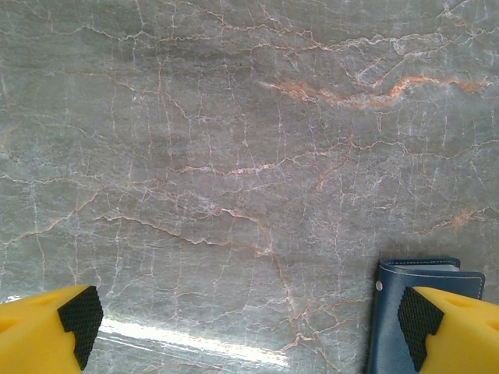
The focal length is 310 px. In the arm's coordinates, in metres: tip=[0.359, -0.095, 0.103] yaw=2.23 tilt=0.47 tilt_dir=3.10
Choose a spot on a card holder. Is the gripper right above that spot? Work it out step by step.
Card holder: pixel (437, 273)
Where the gripper would land: (202, 233)
Error right in the image ≈ 0.157 m
Error up in the image ≈ -0.037 m
Image right, in the arm's axes = (cos(yaw), sin(yaw)) = (cos(2.23), sin(2.23)) = (-0.612, 0.790)
Image up, in the arm's axes = (-sin(yaw), cos(yaw)) = (-0.790, -0.612)
Move = error right × image right + error up × image up = 0.157 × (-0.612, 0.790) + (-0.037) × (-0.790, -0.612) = (-0.067, 0.147) m
Goal = tip + move = (0.359, -0.095) + (-0.067, 0.147) = (0.292, 0.052) m
Length of the move = √((-0.067)² + 0.147²) = 0.162 m
Lined up (within 0.02 m)? 0.162 ≥ 0.02, so no
